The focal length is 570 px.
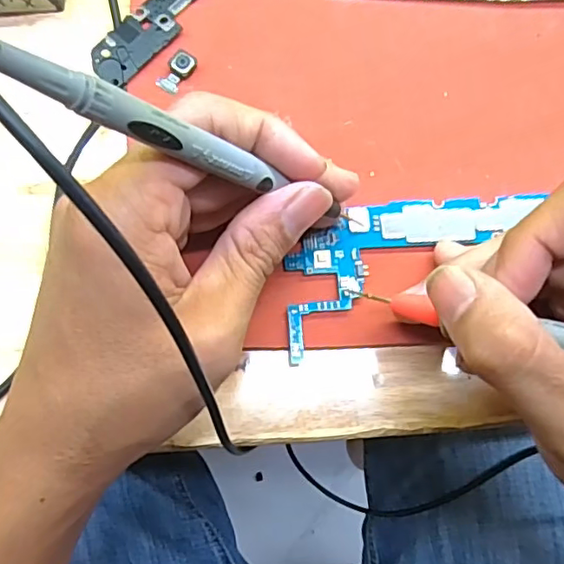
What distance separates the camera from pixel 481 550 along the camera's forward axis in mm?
338

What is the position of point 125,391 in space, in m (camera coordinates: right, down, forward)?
(-0.045, 0.031, 0.161)

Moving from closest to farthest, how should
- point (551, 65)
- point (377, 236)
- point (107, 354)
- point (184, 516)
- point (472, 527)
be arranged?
point (107, 354) < point (377, 236) < point (551, 65) < point (472, 527) < point (184, 516)

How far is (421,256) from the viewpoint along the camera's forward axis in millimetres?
230

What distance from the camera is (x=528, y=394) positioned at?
0.161m

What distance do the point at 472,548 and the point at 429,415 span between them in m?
0.163

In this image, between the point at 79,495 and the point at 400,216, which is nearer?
the point at 79,495

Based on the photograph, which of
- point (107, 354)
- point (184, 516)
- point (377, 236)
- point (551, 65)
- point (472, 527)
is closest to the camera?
point (107, 354)

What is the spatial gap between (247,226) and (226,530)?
1.168 ft

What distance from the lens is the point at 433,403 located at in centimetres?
22.9

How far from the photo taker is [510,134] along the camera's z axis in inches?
9.80

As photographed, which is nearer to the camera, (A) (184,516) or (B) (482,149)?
(B) (482,149)

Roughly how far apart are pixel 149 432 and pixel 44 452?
0.032m

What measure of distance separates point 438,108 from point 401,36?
0.038 m

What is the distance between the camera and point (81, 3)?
10.50 inches

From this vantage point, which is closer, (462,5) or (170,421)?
(170,421)

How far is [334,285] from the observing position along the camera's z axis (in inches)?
8.94

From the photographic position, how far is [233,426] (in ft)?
0.723

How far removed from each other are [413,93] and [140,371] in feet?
0.556

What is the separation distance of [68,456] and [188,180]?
0.089 m

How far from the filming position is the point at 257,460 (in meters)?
0.913

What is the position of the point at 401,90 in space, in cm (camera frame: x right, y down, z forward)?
(5.1, -8.2, 25.1)

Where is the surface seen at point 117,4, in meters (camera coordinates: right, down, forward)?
(-0.074, -0.125, 0.257)
